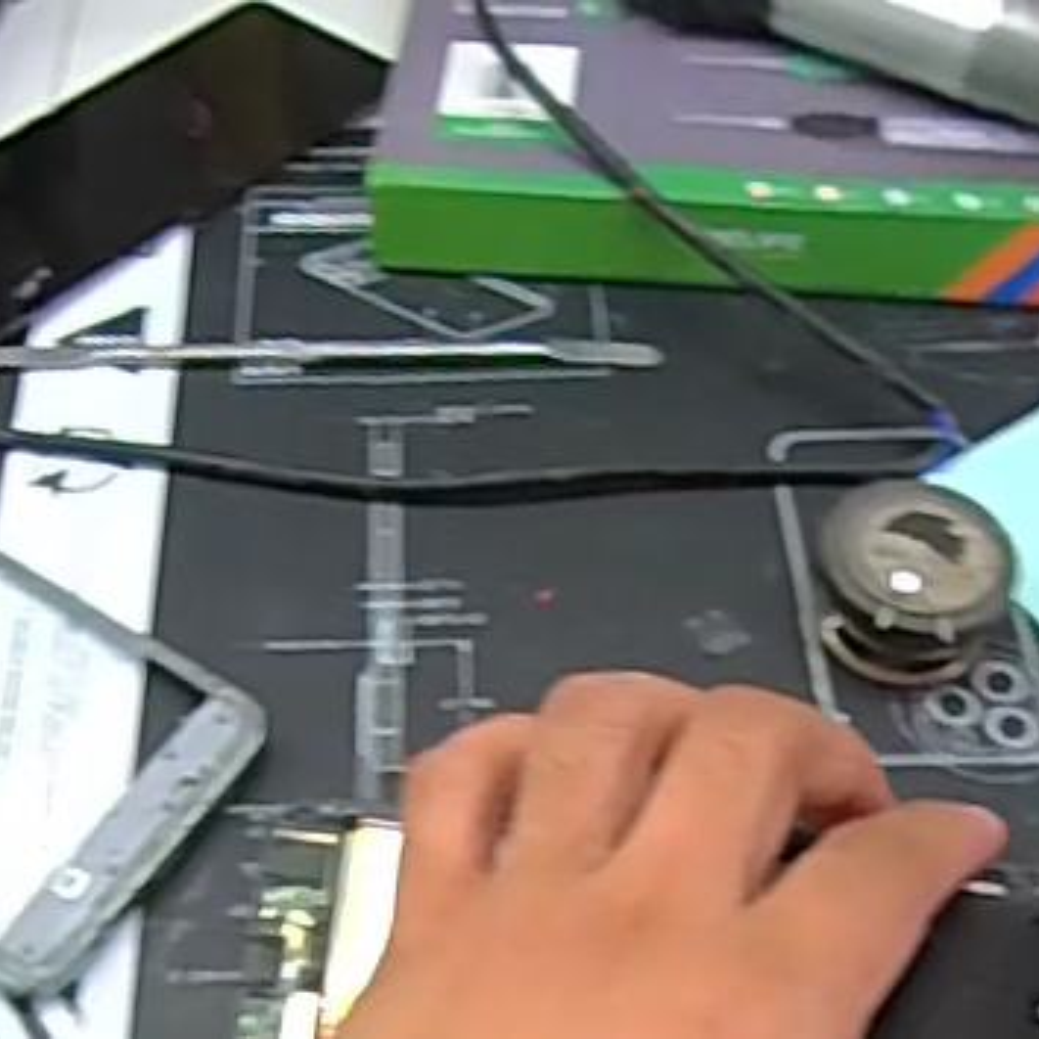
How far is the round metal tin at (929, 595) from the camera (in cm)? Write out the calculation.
Edges: (916, 479), (916, 686)
Actual span ≈ 4.4 cm
Span in the image = 686 - 479 = 207 px
Focal length ≈ 1640 px
Depth = focal length · actual span / span in the image = 1640 · 4.4 / 207 = 34.9 cm
